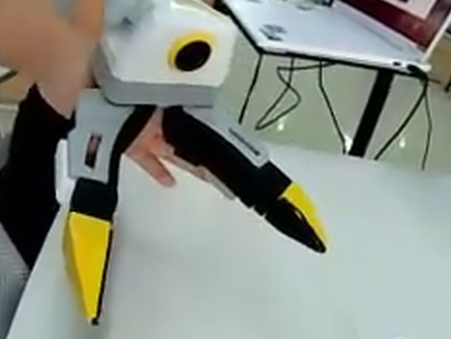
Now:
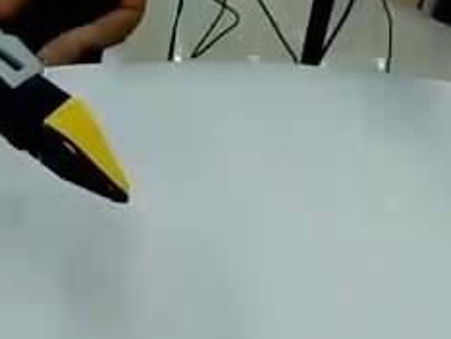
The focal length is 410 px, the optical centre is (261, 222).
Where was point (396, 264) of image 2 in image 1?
[430, 313]
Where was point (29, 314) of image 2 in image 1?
[208, 319]
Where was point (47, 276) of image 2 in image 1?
[215, 295]
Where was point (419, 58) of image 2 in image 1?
[444, 143]
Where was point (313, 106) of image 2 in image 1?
[373, 198]
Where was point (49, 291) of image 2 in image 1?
[219, 305]
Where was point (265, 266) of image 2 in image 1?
[353, 305]
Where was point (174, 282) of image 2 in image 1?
[300, 308]
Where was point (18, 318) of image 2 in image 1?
[200, 320]
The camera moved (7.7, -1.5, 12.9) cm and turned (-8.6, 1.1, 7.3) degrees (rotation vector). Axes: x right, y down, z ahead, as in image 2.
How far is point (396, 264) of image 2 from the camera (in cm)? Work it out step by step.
Same point in image 1: (430, 313)
Lens distortion: too large to triangulate
Depth ~ 24.7 cm
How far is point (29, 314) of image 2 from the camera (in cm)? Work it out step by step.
Same point in image 1: (208, 319)
Lens distortion: too large to triangulate
Depth ~ 17.9 cm
